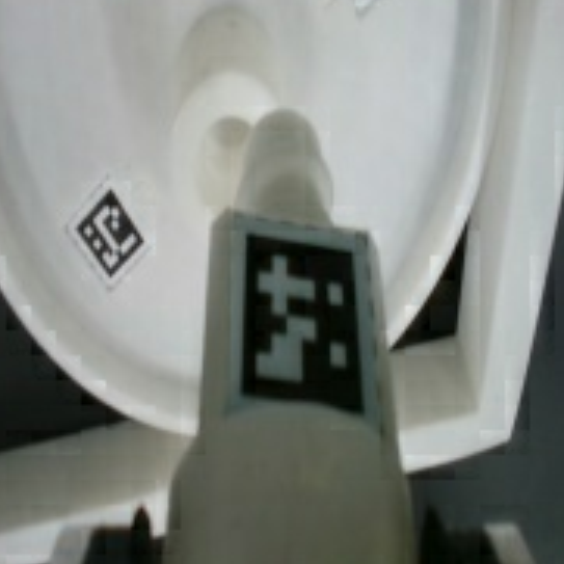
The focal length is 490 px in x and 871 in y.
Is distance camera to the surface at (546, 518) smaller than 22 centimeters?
No

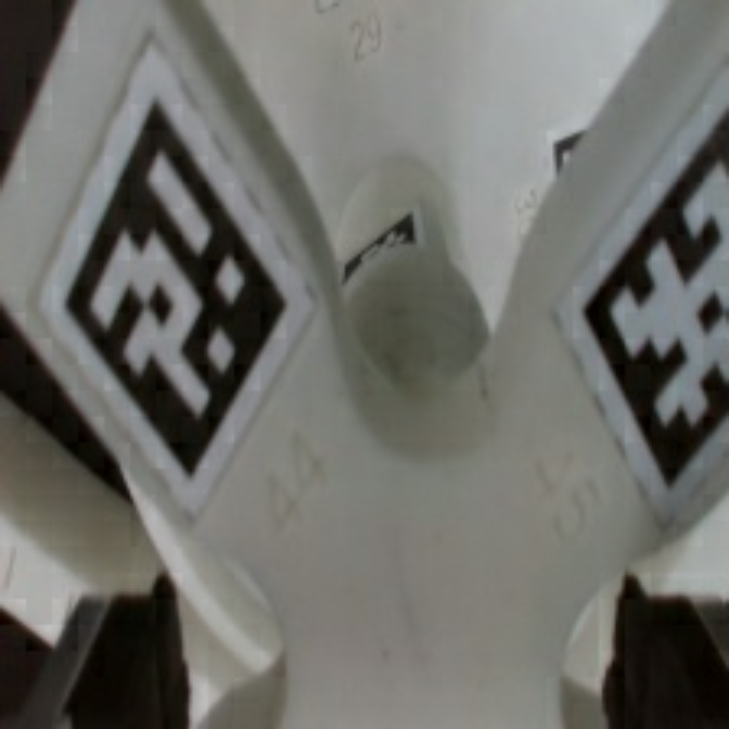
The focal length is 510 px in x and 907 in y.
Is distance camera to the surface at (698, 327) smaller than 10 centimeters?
Yes

